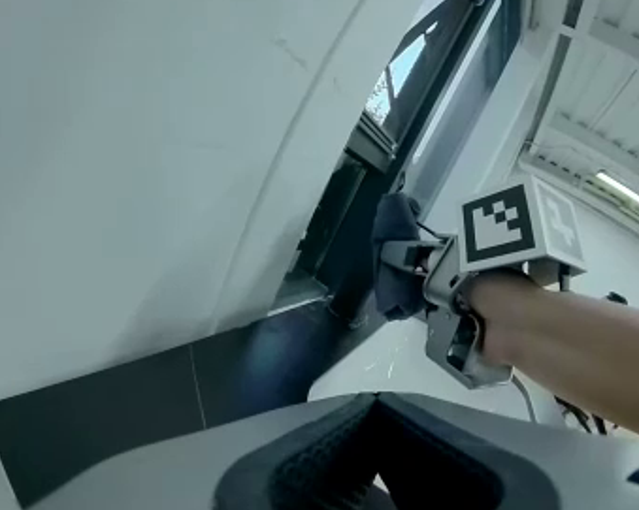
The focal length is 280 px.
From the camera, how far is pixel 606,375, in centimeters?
Pixel 606,375 sits about 9.8 centimeters away.
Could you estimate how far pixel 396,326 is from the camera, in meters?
Approximately 0.520 meters.
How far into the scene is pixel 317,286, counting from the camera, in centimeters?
126.2 centimeters, roughly.
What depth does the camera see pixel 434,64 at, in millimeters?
It's 958 millimeters away.
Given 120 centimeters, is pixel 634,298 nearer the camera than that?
no
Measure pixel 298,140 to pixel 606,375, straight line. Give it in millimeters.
roughly 302 millimeters
